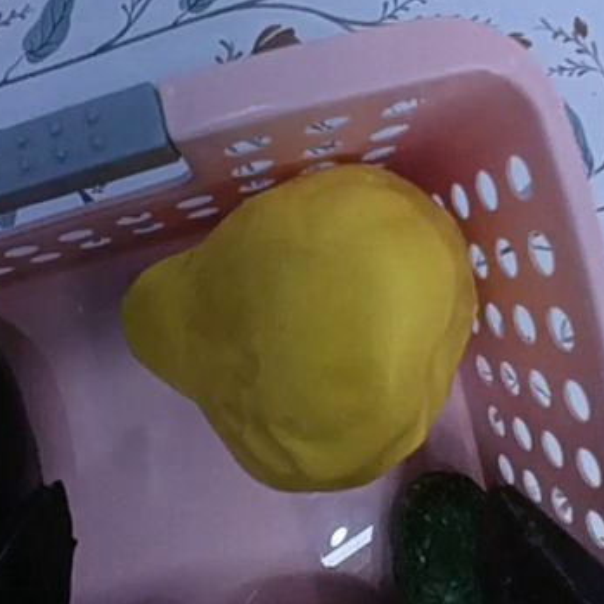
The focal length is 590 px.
**Question:** Should the operator aim the camera further left or right to push the pink basket near <196, 554> out of the frame sooner?
A: right B: left
**Answer:** A

**Question:** Would the pink basket near <196, 554> get closer to the centre if the camera's view shifted left?
A: no B: yes
**Answer:** B

